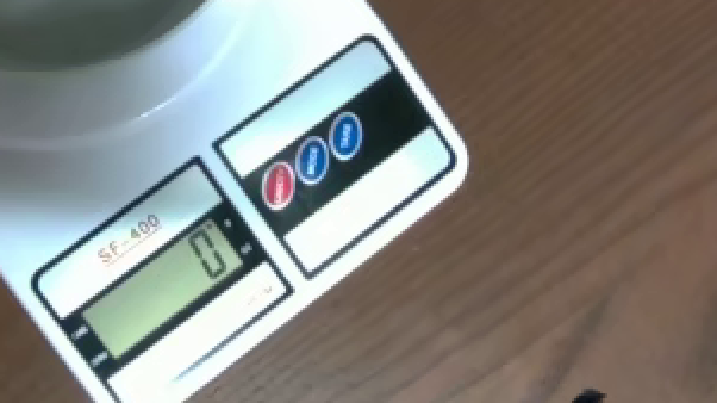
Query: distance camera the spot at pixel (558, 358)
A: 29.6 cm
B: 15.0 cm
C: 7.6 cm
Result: A
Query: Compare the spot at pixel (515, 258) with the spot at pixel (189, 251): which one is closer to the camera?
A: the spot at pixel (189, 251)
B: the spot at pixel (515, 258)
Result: A
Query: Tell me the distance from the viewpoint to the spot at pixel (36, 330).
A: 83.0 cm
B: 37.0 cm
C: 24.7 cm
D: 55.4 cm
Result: C
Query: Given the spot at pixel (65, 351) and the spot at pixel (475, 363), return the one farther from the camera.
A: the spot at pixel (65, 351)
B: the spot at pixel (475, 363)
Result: B
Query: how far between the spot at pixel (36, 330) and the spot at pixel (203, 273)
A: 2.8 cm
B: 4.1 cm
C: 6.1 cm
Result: C
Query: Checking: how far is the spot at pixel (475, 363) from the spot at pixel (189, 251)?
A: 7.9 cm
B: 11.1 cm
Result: B
